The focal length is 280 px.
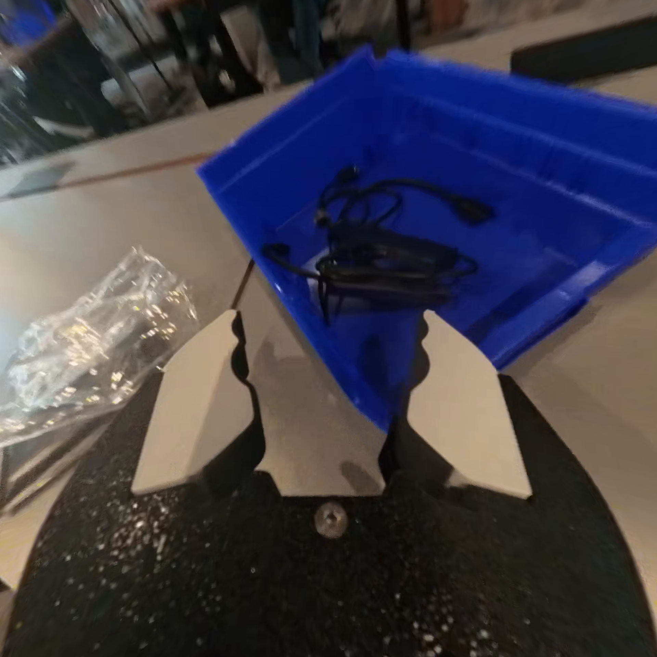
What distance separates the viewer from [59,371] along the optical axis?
0.296 m

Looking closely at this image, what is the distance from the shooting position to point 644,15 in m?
0.314

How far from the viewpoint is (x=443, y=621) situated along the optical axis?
0.039m

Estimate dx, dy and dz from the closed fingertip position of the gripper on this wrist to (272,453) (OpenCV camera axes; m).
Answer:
(-0.047, 0.113, 0.084)

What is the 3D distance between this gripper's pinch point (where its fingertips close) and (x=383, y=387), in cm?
10.5

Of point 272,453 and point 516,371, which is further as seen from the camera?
point 272,453

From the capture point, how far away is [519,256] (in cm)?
23.5

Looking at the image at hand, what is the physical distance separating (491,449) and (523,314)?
133 millimetres

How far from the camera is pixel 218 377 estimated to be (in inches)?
3.37

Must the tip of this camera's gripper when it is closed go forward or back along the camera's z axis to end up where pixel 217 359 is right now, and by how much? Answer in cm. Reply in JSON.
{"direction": "back", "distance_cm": 5.1}

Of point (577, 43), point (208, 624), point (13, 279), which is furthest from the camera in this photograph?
point (13, 279)

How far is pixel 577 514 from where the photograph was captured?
0.178 feet

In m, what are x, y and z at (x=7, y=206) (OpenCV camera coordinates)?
(-0.845, -0.322, 0.726)

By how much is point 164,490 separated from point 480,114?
30.0 cm

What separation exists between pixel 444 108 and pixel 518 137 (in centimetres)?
7.2

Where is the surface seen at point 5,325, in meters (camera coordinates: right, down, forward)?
(-0.525, -0.004, 0.448)

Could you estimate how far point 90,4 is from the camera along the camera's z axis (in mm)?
2904

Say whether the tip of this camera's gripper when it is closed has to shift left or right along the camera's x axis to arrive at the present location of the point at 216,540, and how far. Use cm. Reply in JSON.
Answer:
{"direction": "left", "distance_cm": 2.0}

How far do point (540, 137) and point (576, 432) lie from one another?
198mm

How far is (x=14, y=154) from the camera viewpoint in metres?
2.987

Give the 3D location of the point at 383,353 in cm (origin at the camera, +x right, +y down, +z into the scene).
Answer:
(4.6, 2.1, 23.3)

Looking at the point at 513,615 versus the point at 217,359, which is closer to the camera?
the point at 513,615

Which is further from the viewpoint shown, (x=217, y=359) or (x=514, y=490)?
(x=217, y=359)

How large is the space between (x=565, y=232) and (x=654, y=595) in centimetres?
22.1

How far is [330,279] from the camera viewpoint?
22.1cm

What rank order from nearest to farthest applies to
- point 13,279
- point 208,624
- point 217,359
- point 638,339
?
point 208,624 → point 217,359 → point 638,339 → point 13,279

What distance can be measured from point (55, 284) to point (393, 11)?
10.276 ft
